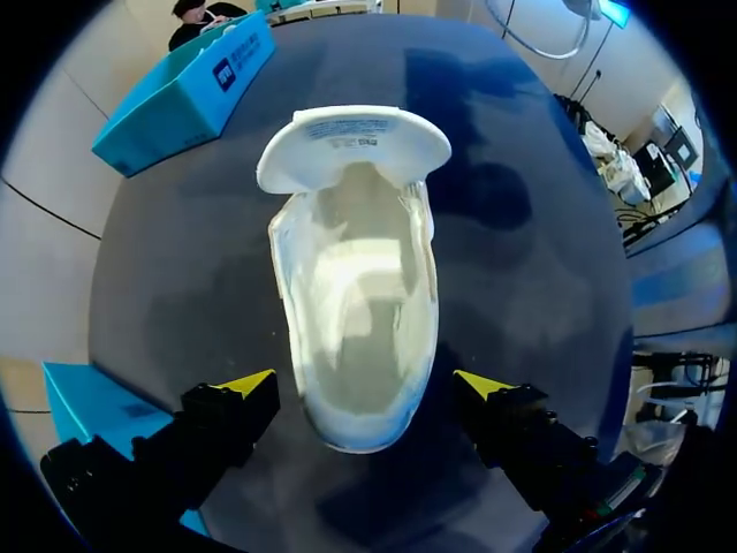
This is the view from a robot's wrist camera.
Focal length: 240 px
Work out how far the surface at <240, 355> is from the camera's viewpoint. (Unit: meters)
The depth of the surface at <240, 355> is 0.215 metres.
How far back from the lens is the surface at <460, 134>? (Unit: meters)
Relative to the camera, the surface at <460, 134> sits at a depth of 0.258 metres.
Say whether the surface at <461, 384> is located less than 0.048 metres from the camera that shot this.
No.
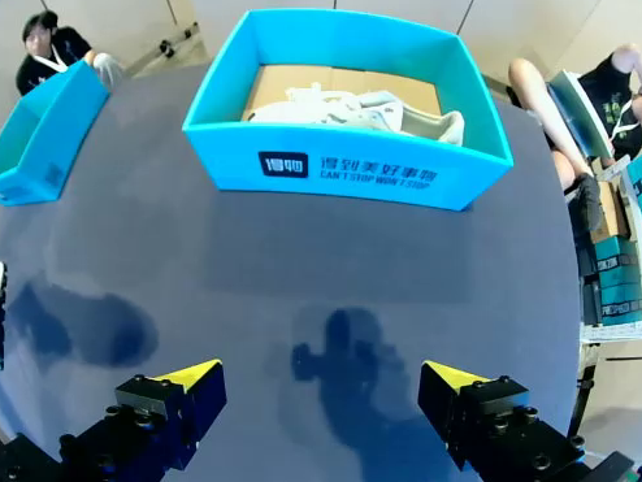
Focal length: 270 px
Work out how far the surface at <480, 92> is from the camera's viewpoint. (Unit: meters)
The depth of the surface at <480, 92> is 0.306 metres.
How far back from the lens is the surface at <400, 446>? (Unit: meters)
Relative to the camera, the surface at <400, 446> sits at a depth of 0.279 metres.
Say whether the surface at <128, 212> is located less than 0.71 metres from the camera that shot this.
Yes.
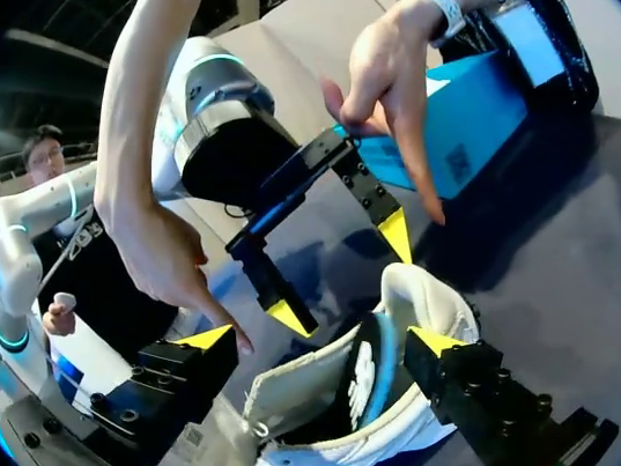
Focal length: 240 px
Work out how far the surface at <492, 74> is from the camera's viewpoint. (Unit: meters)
The depth of the surface at <492, 74> is 0.249 metres.
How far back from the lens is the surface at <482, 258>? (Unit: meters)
Relative to the camera, the surface at <482, 258> sits at a depth of 0.203 metres.
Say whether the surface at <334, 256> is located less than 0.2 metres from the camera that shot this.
No.
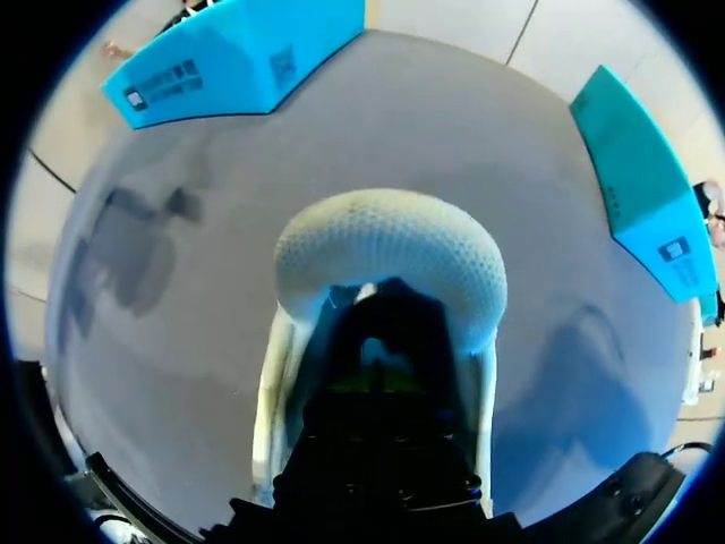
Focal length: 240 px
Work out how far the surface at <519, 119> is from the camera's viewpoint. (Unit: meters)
The depth of the surface at <519, 119> is 0.209 metres.
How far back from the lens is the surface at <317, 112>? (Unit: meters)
Relative to the camera, the surface at <317, 112> sits at a depth of 0.184 metres.
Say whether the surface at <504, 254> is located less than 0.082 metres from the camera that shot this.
No.
